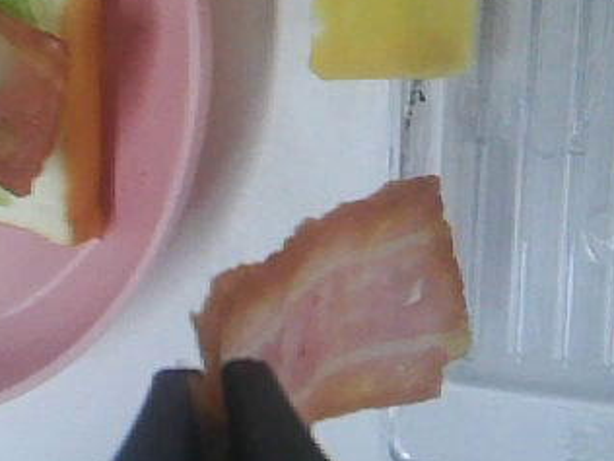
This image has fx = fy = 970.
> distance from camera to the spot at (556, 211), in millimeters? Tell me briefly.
In this image, the depth of the spot at (556, 211) is roughly 252 millimeters.
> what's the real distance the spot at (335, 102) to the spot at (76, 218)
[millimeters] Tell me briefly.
Straight-line distance, the spot at (335, 102) to the spot at (76, 218): 76 millimeters.
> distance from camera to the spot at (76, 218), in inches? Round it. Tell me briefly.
The camera is separated from the spot at (76, 218) by 10 inches.
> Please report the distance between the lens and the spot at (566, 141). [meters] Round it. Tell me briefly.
The spot at (566, 141) appears at a camera distance of 0.25 meters.
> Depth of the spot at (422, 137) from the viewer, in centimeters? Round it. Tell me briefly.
The z-distance from the camera to the spot at (422, 137) is 26 centimeters.
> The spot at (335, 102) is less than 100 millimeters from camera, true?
No
